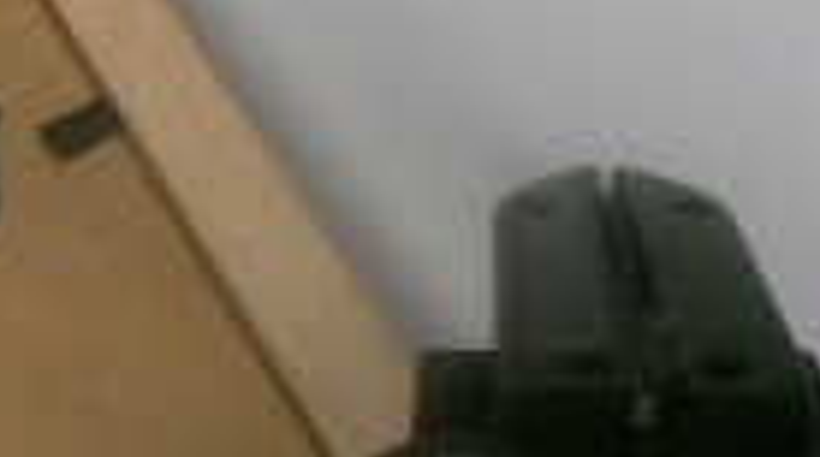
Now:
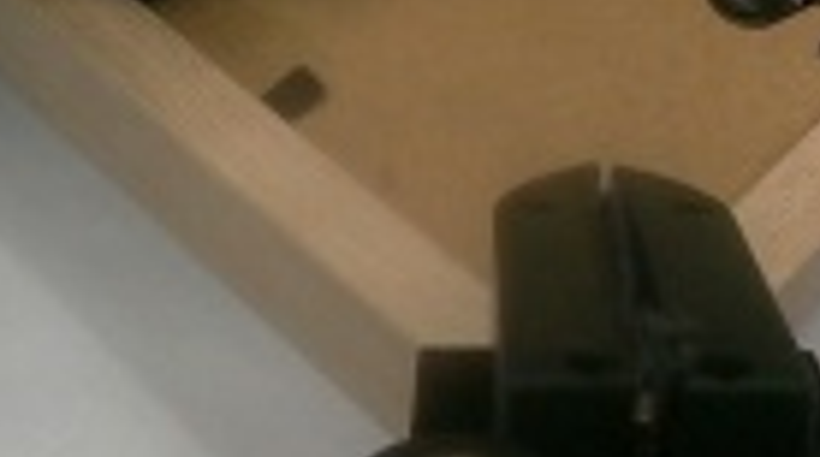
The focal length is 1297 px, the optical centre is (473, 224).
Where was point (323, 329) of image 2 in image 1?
out of view
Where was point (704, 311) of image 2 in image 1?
on the gripper
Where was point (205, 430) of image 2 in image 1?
out of view
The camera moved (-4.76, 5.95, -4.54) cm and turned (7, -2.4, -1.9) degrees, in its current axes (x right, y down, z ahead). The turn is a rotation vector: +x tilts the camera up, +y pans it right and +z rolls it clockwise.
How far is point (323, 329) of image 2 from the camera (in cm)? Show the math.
Same point in image 1: out of view, so can't triangulate
Depth ≈ 13.0 cm
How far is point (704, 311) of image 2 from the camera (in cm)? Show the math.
Same point in image 1: it moves with the camera, so can't triangulate
Depth ≈ 7.9 cm
